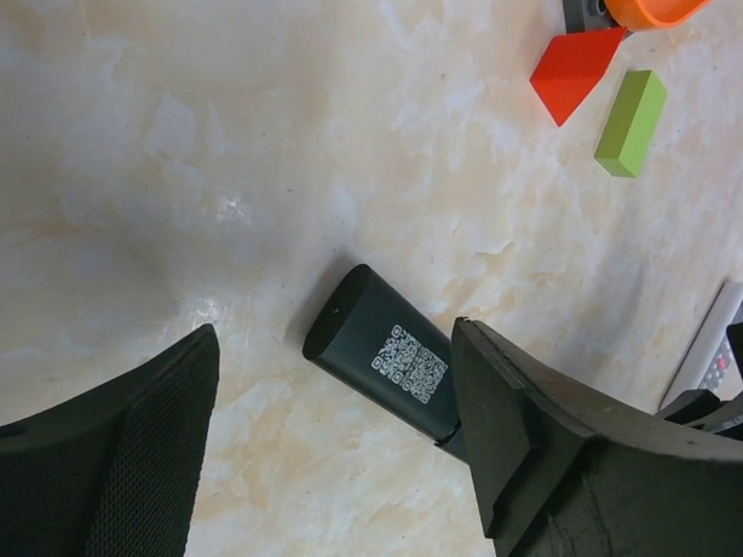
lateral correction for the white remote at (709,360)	right
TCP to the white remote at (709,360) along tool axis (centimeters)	13
